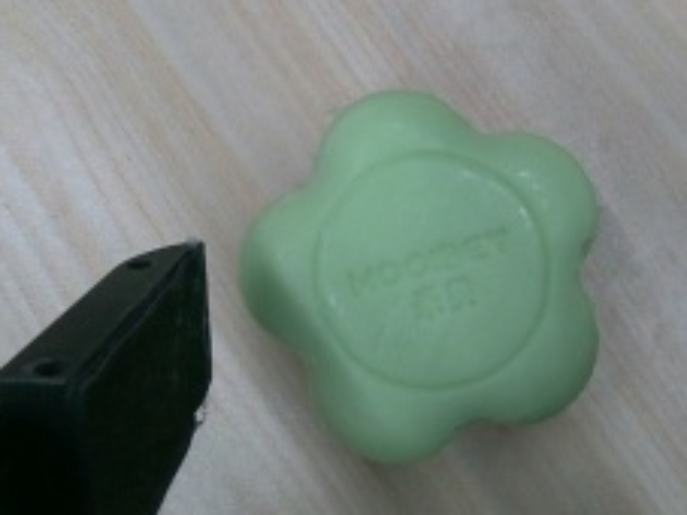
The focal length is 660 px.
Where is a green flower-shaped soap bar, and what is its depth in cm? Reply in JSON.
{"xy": [413, 259], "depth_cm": 10.8}
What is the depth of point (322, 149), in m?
0.116
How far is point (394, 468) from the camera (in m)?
0.140
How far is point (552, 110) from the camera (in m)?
0.149
